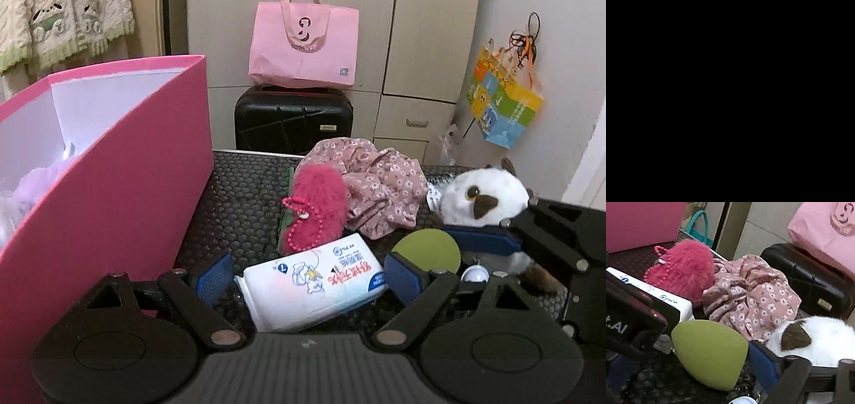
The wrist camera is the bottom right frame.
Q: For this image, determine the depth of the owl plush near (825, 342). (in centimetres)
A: approximately 13.2 centimetres
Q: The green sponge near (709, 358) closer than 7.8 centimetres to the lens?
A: no
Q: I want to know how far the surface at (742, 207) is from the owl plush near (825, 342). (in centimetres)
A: approximately 112.7 centimetres
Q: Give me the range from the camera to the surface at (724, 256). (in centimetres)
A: approximately 123.8 centimetres
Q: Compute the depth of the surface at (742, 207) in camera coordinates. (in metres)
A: approximately 1.155 metres
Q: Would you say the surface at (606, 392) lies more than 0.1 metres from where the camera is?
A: no
